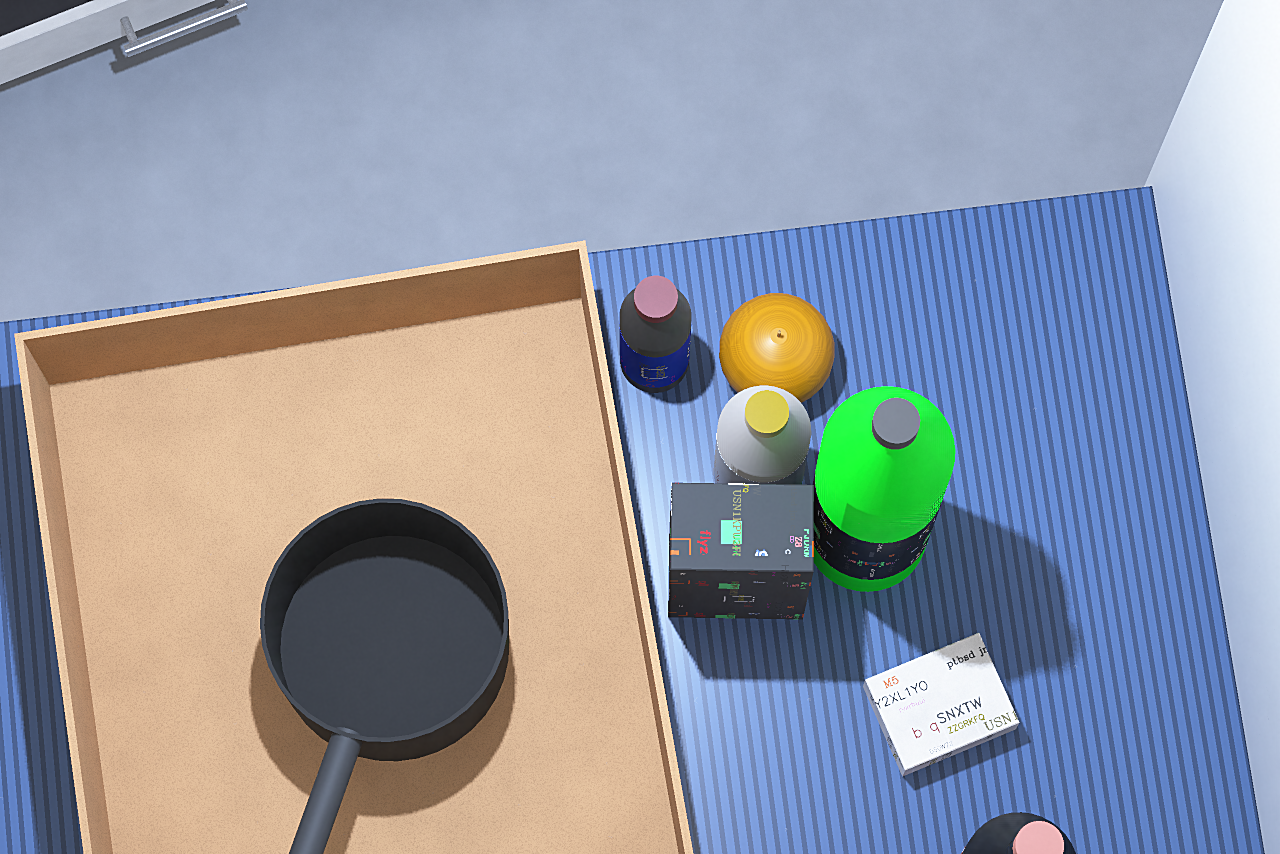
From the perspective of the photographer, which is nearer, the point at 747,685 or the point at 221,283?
the point at 747,685

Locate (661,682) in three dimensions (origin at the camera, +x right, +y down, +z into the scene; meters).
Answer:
(0.014, 0.172, 2.442)

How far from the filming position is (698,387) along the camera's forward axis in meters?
2.619

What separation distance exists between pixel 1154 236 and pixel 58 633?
84.2 centimetres

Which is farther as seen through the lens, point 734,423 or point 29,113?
point 29,113

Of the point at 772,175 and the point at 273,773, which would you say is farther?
the point at 772,175

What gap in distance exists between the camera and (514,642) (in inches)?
101.10

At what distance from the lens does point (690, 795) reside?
2543 millimetres

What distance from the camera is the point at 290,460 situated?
8.535 ft

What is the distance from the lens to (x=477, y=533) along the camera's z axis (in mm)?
2588

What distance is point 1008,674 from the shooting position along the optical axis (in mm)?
2566

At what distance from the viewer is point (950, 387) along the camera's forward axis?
2.619 metres

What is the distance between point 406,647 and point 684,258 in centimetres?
35.1

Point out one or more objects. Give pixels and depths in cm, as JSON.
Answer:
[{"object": "pot", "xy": [383, 640], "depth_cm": 256.4}]

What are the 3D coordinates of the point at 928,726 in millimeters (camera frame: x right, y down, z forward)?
(201, 209, 2528)

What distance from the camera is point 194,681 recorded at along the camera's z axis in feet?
8.400

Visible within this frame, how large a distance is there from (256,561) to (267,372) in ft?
0.459

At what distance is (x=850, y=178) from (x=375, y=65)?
0.460 m
